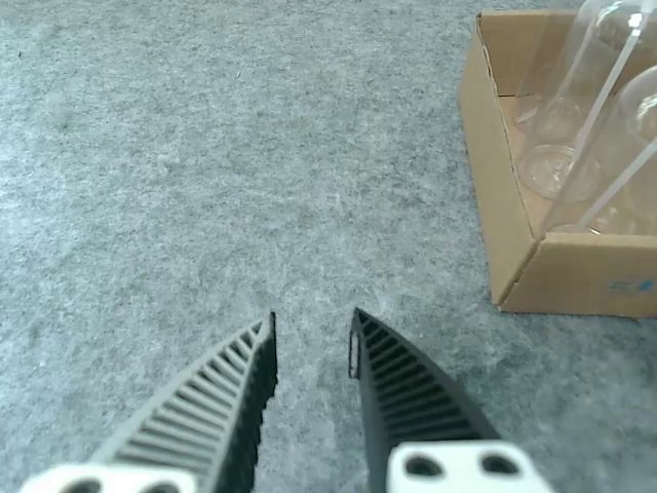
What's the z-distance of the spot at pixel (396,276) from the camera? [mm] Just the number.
209

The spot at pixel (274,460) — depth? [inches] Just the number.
6.8

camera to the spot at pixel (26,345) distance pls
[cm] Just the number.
19.9

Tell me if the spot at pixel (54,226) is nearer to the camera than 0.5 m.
Yep.

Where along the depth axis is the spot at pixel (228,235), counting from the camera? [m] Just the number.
0.224

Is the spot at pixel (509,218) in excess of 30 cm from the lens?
Nope.

